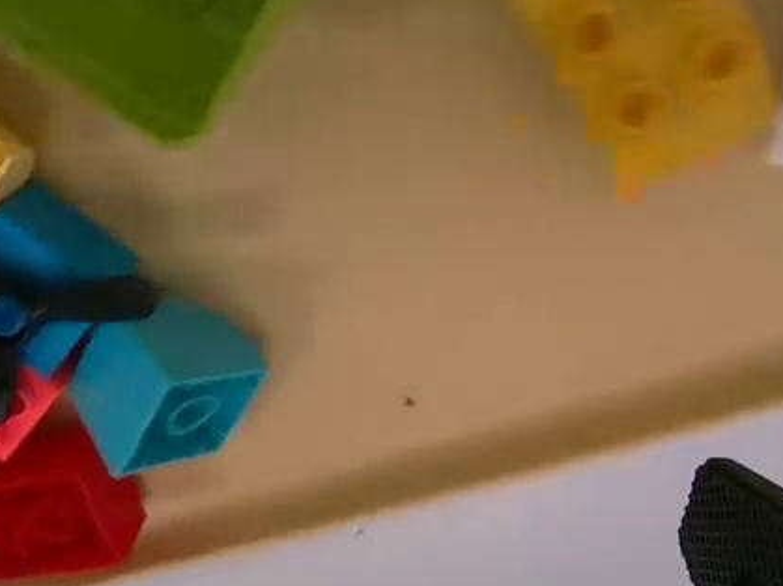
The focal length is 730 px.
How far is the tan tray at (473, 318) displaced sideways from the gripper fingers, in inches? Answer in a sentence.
The lateral move that lines the hand up with the tan tray at (473, 318) is 1.4 in to the right.
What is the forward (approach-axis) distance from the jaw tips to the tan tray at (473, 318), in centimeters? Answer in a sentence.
In the pointing direction, the distance still to close between the jaws and the tan tray at (473, 318) is 8.7 cm.
